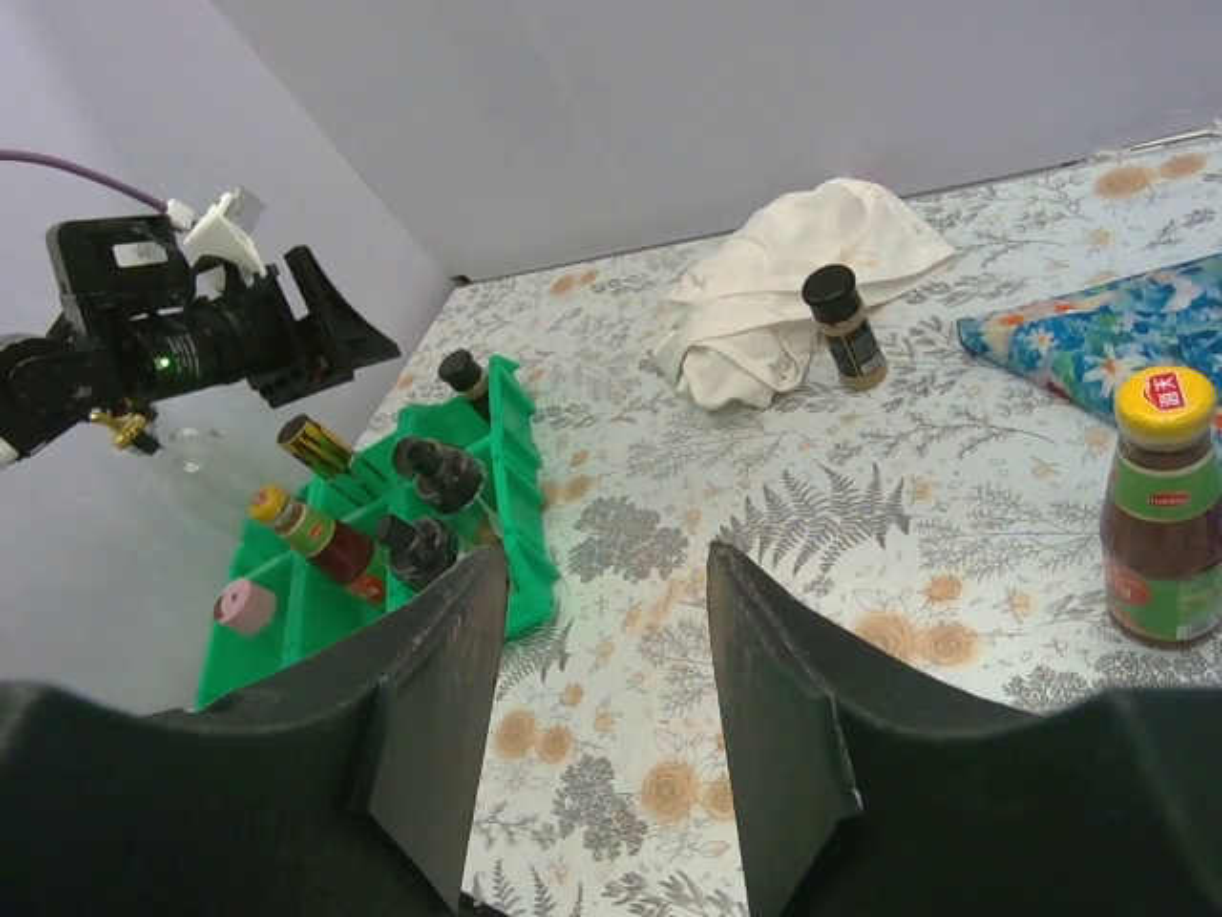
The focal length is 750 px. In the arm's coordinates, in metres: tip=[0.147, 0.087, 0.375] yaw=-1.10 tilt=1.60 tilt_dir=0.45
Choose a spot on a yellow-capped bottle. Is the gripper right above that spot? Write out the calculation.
Yellow-capped bottle: pixel (1159, 526)
Going straight down, the gripper lands at: (960, 916)
Error right in the image: about 0.143 m
Error up in the image: about 0.118 m
Image right, in the arm's axes = (cos(yaw), sin(yaw)) = (cos(-1.10), sin(-1.10)) = (0.454, -0.891)
Image up, in the arm's axes = (-sin(yaw), cos(yaw)) = (0.891, 0.454)
Move = error right * image right + error up * image up = 0.143 * (0.454, -0.891) + 0.118 * (0.891, 0.454) = (0.170, -0.074) m
Goal = tip + move = (0.147, 0.087) + (0.170, -0.074) = (0.317, 0.013) m
Length of the move = sqrt(0.170^2 + (-0.074)^2) = 0.185 m
Lined up (within 0.02 m)? 0.185 >= 0.02, so no
